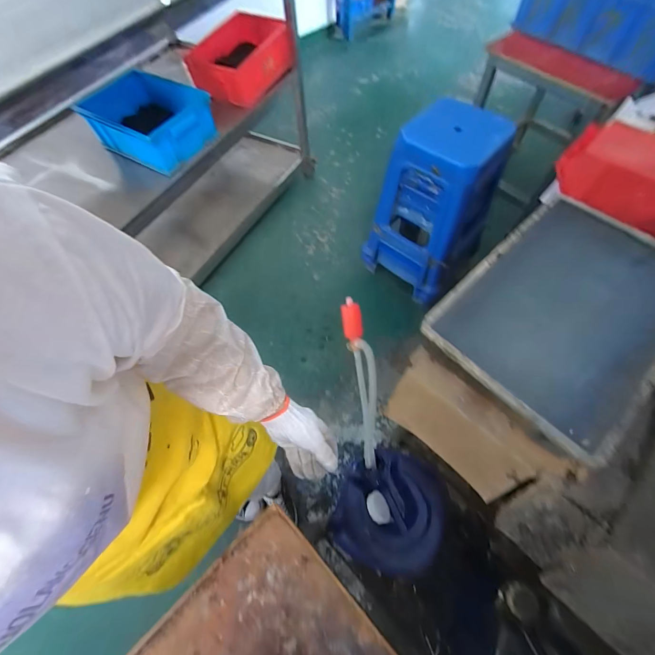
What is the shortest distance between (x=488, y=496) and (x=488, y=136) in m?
1.079

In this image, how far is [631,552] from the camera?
16.76 inches

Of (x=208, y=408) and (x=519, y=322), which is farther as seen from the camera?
(x=519, y=322)

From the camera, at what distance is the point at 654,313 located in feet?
1.637

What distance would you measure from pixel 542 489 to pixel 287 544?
1.243 ft

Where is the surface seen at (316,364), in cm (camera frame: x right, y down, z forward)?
(-5.2, 16.1, 142.1)

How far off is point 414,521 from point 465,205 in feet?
3.309

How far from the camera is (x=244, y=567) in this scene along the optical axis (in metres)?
0.446

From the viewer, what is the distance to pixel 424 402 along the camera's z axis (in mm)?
563

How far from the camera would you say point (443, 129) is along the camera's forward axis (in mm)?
1089

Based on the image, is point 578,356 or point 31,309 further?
point 578,356

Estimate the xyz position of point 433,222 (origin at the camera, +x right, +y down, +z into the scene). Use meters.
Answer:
(0.387, -0.385, 1.181)

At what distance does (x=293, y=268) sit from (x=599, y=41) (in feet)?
4.681

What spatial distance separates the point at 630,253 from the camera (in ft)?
1.844

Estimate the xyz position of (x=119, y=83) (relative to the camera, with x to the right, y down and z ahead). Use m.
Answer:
(-0.831, -0.973, 1.281)

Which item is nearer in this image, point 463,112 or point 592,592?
point 592,592

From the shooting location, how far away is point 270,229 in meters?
1.785

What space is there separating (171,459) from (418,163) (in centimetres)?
108.0

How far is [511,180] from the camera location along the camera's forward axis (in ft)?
5.585

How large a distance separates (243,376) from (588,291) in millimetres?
581

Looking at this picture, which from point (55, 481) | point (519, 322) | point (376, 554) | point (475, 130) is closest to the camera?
point (55, 481)

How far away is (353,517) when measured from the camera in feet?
2.773

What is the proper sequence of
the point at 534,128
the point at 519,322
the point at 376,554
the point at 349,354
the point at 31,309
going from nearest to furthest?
the point at 31,309, the point at 519,322, the point at 376,554, the point at 349,354, the point at 534,128
